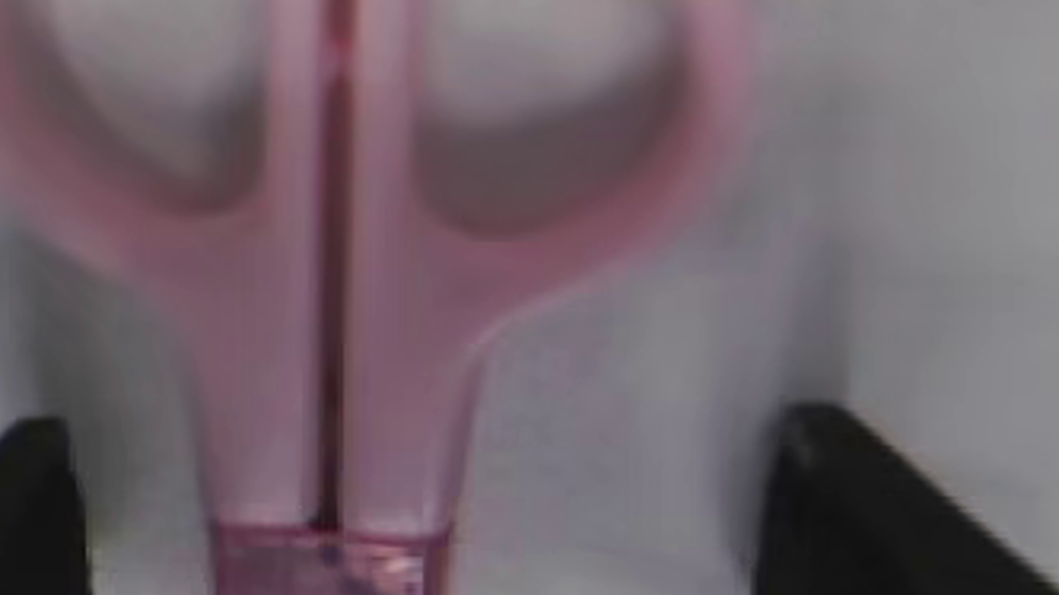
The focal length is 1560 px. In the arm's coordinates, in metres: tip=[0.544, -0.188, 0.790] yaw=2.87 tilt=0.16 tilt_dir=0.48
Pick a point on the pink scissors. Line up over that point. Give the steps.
Pink scissors: at (345, 291)
Where the gripper would land: (415, 460)
Error right in the image: about -0.006 m
Error up in the image: about 0.016 m
Image right, in the arm's axes = (cos(yaw), sin(yaw)) = (cos(2.87), sin(2.87)) = (-0.963, 0.268)
Image up, in the arm's axes = (-sin(yaw), cos(yaw)) = (-0.268, -0.963)
Move = error right * image right + error up * image up = -0.006 * (-0.963, 0.268) + 0.016 * (-0.268, -0.963) = (0.001, -0.017) m
Target = tip + move = (0.544, -0.188) + (0.001, -0.017) = (0.545, -0.205) m
Distance to move = sqrt(0.001^2 + (-0.017)^2) = 0.017 m
Lined up already (within 0.02 m)? 0.017 < 0.02, so yes
